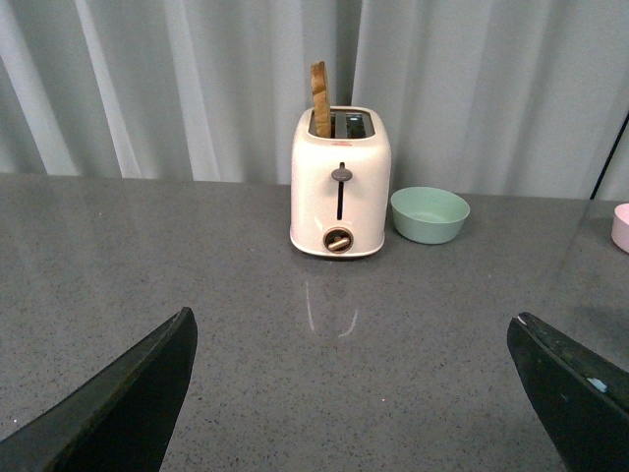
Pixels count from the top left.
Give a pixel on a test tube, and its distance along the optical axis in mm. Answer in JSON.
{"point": null, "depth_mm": null}

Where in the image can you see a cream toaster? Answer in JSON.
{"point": [341, 181]}

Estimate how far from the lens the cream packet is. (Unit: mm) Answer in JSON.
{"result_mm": null}

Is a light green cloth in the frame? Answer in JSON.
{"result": false}

